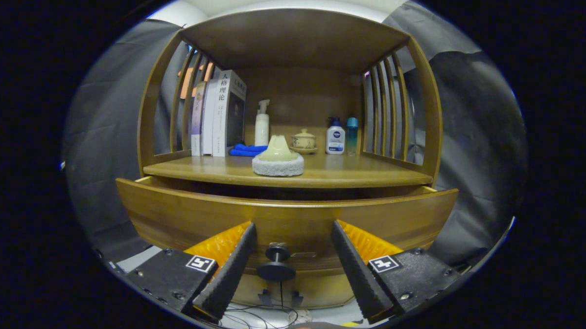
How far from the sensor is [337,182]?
18.8 cm

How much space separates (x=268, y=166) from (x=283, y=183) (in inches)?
1.23

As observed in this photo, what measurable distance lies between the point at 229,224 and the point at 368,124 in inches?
20.51

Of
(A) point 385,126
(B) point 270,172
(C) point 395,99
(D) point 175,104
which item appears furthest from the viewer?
(A) point 385,126

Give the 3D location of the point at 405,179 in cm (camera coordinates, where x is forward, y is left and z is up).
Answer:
(19.6, -17.1, -2.6)

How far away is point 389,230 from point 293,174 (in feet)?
0.487

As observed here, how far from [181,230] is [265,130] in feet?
1.334

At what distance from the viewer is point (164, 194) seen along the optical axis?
0.131 meters

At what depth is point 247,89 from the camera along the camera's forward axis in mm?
490

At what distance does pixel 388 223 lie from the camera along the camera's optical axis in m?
0.140

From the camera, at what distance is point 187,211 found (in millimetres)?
134

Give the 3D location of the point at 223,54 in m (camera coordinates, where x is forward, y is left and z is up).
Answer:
(0.341, 0.227, 0.402)

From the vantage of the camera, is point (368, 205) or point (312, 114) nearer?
point (368, 205)

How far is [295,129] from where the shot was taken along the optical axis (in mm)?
526

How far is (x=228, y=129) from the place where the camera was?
0.380m

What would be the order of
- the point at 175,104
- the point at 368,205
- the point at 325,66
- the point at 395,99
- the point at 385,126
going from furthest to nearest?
the point at 325,66, the point at 385,126, the point at 395,99, the point at 175,104, the point at 368,205

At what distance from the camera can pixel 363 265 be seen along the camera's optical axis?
0.217 feet

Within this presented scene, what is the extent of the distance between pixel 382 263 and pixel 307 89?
569mm

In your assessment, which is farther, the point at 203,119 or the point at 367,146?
the point at 367,146

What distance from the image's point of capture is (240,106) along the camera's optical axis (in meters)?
0.446

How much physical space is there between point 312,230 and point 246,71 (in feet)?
2.003

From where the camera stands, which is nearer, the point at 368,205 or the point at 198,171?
the point at 368,205

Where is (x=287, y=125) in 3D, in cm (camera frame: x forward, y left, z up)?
(52.3, 1.9, 15.1)
